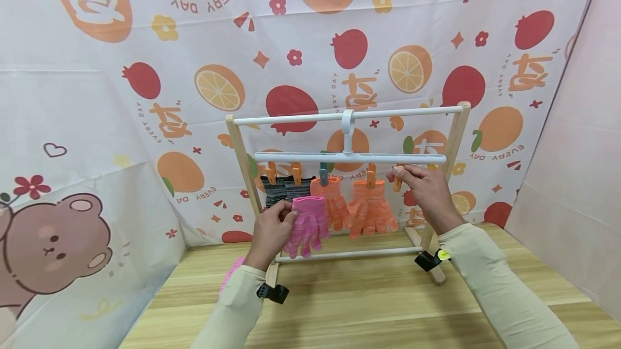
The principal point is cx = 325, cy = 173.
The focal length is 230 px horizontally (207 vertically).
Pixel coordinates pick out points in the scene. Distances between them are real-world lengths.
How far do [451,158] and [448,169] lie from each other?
28 millimetres

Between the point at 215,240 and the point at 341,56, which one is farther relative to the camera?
the point at 215,240

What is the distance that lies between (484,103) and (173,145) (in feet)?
2.544

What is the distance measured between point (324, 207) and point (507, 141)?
1.816 feet

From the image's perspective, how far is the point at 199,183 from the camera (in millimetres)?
603

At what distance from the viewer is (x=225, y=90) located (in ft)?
1.598

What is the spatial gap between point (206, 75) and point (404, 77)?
0.422m

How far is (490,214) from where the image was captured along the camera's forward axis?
0.754m

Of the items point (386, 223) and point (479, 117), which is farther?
point (479, 117)

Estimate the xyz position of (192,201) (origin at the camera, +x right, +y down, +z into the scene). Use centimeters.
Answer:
(-37.0, 8.7, 63.8)

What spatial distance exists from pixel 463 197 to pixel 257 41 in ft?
2.387

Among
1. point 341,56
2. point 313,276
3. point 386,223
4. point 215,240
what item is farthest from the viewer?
point 215,240

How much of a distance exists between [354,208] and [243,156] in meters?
0.263

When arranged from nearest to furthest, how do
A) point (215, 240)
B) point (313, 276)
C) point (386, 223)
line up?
point (386, 223), point (313, 276), point (215, 240)

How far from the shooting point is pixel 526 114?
0.590 m

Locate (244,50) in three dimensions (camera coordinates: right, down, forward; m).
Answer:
(-0.157, -0.266, 0.445)

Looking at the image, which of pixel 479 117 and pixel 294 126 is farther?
pixel 479 117

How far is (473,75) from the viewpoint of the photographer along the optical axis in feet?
1.766

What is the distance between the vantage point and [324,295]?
0.540 meters

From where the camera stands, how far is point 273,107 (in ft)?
1.658

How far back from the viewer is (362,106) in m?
0.522

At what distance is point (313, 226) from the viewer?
0.504 metres

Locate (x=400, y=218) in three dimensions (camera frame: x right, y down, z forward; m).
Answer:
(0.245, 0.163, 0.748)
